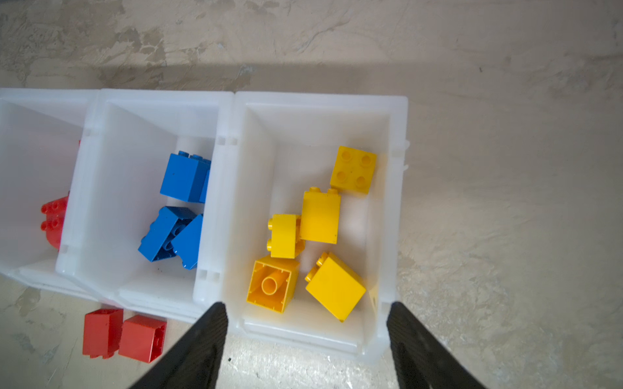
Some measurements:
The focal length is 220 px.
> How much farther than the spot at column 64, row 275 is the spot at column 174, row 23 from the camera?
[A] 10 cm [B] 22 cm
[A] 10 cm
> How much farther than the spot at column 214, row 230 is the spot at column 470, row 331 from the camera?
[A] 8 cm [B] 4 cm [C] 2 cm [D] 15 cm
[B] 4 cm
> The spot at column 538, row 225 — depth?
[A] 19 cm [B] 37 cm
[A] 19 cm
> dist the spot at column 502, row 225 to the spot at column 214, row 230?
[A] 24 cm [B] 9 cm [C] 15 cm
[A] 24 cm
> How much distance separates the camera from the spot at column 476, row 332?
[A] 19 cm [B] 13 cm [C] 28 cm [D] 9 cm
[A] 19 cm
